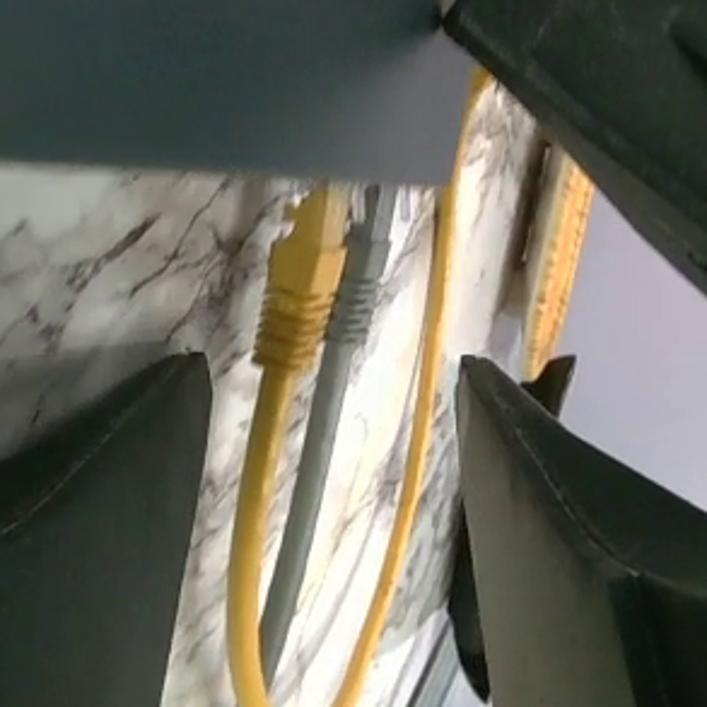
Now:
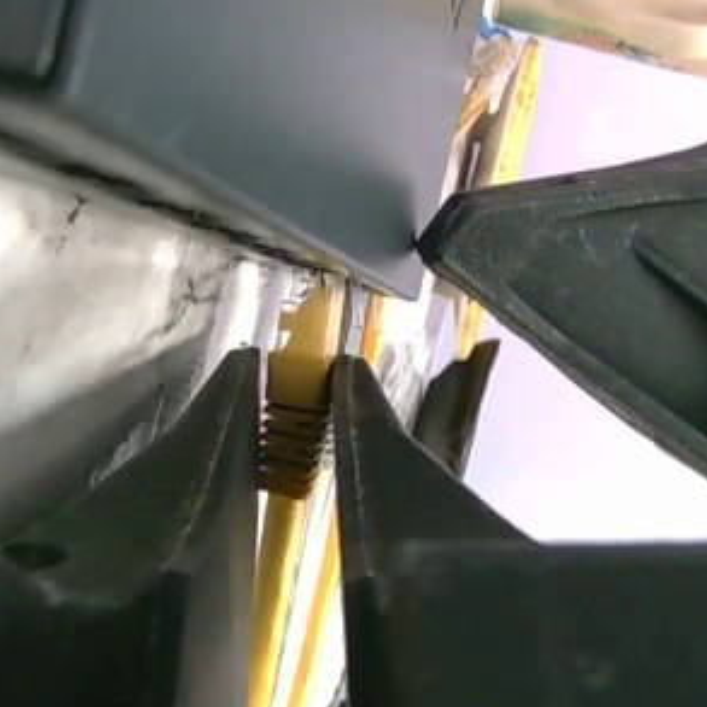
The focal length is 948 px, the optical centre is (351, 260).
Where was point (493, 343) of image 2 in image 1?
[568, 360]
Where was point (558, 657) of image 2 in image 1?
on the gripper
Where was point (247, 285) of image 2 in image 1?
hidden
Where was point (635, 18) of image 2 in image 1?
out of view
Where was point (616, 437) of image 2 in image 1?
out of view
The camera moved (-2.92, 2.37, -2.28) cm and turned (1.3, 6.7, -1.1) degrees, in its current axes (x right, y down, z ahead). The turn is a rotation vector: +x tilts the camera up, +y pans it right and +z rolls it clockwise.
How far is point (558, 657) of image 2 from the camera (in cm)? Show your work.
In image 1: it moves with the camera, so can't triangulate
Estimated depth ≈ 3.3 cm
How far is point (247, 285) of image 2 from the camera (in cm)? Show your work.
In image 1: hidden, so can't triangulate
Estimated depth ≈ 16.5 cm
